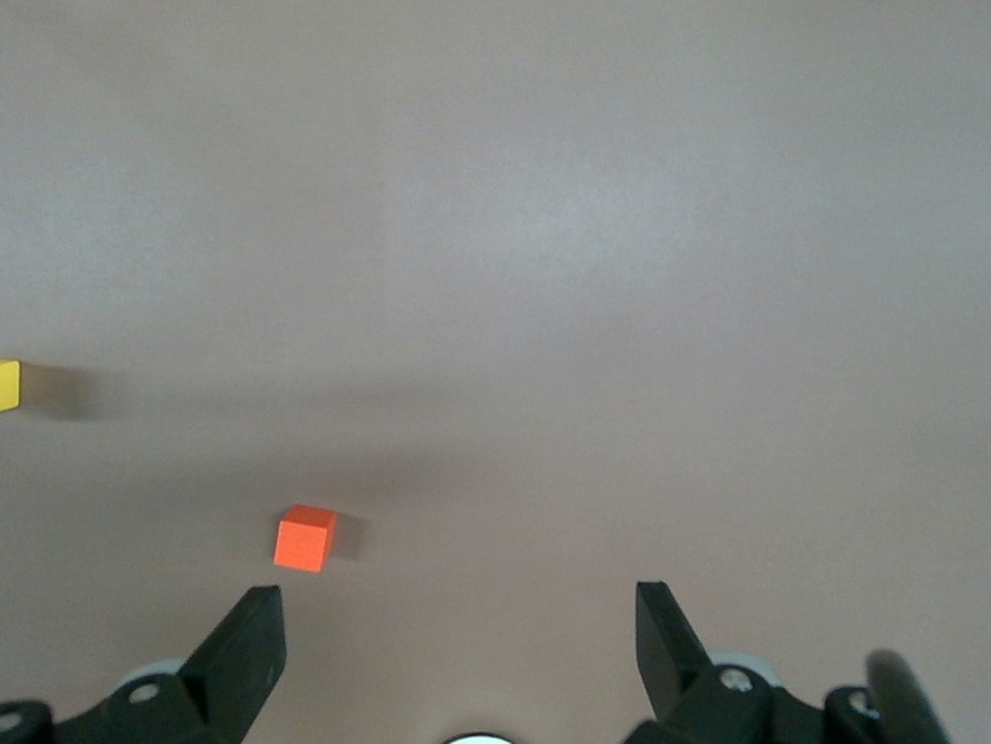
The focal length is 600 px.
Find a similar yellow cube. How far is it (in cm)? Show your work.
Position in the image: (8, 385)
Opposite edges: (11, 360), (11, 409)
Span in the image = 409 - 360 = 49 px
Real span ~ 5.3 cm
Depth = focal length * real span / span in the image = 600 * 5.3 / 49 = 64.9 cm
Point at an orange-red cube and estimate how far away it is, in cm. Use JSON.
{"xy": [305, 538], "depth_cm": 62.1}
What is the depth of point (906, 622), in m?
0.717
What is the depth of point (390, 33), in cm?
60.1
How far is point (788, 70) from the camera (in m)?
0.621
